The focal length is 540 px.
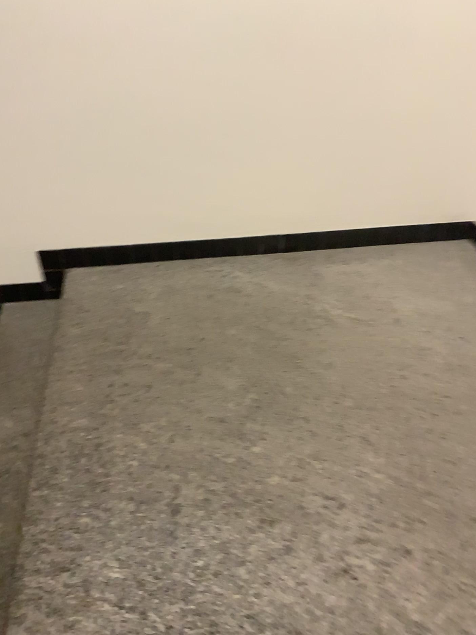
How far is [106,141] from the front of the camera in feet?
6.87

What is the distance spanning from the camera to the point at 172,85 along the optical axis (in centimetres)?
201

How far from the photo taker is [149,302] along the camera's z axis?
7.19 feet

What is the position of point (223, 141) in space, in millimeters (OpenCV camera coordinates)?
(-59, -709, 2182)

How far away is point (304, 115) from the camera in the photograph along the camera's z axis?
217 centimetres

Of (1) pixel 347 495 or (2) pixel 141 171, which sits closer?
(1) pixel 347 495

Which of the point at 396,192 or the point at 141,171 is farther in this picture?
the point at 396,192

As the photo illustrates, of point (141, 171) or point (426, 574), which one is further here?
point (141, 171)

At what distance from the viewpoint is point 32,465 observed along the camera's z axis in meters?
1.69

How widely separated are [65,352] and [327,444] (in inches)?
38.3

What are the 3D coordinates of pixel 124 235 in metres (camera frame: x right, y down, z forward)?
(-0.50, -0.36, 2.37)

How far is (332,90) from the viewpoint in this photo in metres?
2.13

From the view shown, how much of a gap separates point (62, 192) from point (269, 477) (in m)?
1.40

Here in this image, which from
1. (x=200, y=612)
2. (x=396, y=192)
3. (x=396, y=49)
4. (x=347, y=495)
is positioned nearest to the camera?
(x=200, y=612)

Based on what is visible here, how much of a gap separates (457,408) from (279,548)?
2.55ft

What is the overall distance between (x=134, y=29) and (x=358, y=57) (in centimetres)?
84

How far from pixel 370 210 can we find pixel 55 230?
141 centimetres

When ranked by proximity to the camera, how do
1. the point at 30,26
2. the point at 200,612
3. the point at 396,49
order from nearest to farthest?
1. the point at 200,612
2. the point at 30,26
3. the point at 396,49

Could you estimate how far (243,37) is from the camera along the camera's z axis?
6.39 ft

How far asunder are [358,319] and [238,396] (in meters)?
0.62

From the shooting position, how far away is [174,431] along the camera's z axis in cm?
167

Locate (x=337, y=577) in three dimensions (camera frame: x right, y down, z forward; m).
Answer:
(0.24, 0.63, 1.33)

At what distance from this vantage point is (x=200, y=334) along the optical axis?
2.04 m
